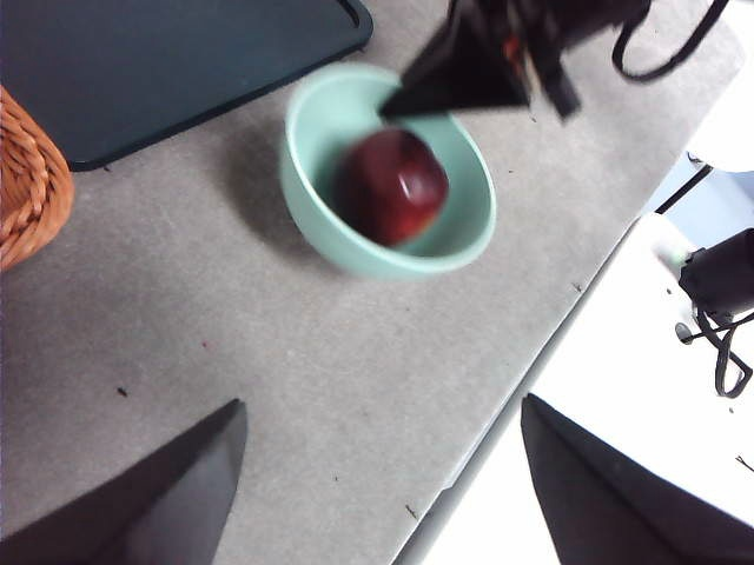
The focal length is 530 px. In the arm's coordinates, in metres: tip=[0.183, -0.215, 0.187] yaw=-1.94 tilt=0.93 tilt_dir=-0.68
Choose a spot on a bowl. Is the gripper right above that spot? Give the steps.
Bowl: pixel (390, 258)
Going straight down, the gripper lands at: (256, 504)
Gap right in the picture ≈ 0.041 m
Gap up in the picture ≈ 0.109 m
Picture right, in the arm's axes = (cos(yaw), sin(yaw)) = (cos(-1.94), sin(-1.94)) = (-0.361, -0.933)
Picture up, in the arm's axes = (-sin(yaw), cos(yaw)) = (0.933, -0.361)
Move = gap right × picture right + gap up × picture up = 0.041 × (-0.361, -0.933) + 0.109 × (0.933, -0.361) = (0.087, -0.078) m
Goal = tip + move = (0.183, -0.215) + (0.087, -0.078) = (0.270, -0.293) m
Distance to move = √(0.087² + (-0.078)²) = 0.117 m
Lined up (within 0.02 m)? 0.117 ≥ 0.02, so no
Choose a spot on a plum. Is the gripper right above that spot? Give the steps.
Plum: pixel (395, 186)
Going straight down, the gripper lands at: (256, 504)
Gap right in the picture ≈ 0.043 m
Gap up in the picture ≈ 0.150 m
Picture right, in the arm's axes = (cos(yaw), sin(yaw)) = (cos(-1.94), sin(-1.94)) = (-0.361, -0.933)
Picture up, in the arm's axes = (-sin(yaw), cos(yaw)) = (0.933, -0.361)
Move = gap right × picture right + gap up × picture up = 0.043 × (-0.361, -0.933) + 0.150 × (0.933, -0.361) = (0.124, -0.094) m
Goal = tip + move = (0.183, -0.215) + (0.124, -0.094) = (0.307, -0.309) m
Distance to move = √(0.124² + (-0.094)²) = 0.156 m
Lined up (within 0.02 m)? 0.156 ≥ 0.02, so no
